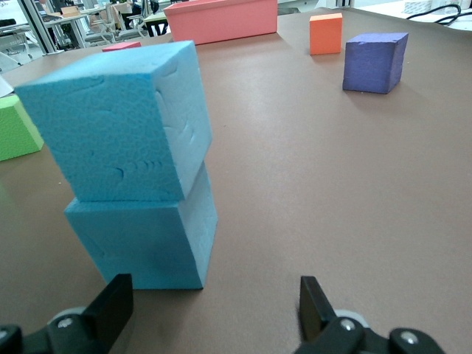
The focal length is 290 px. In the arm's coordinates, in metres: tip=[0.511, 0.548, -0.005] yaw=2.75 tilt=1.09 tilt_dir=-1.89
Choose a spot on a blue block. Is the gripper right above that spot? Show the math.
Blue block: pixel (374, 54)
Going straight down, the gripper lands at: (220, 287)
Offset right in the image ~ 0.189 m
Offset up in the image ~ 0.267 m
Image right, in the arm's axes = (cos(yaw), sin(yaw)) = (cos(2.75), sin(2.75)) = (-0.924, 0.382)
Image up, in the arm's axes = (-sin(yaw), cos(yaw)) = (-0.382, -0.924)
Move = offset right * image right + offset up * image up = 0.189 * (-0.924, 0.382) + 0.267 * (-0.382, -0.924) = (-0.277, -0.175) m
Target = tip + move = (0.511, 0.548) + (-0.277, -0.175) = (0.234, 0.373) m
Distance to move = sqrt((-0.277)**2 + (-0.175)**2) = 0.328 m
Lined up (within 0.02 m)? 0.328 >= 0.02, so no
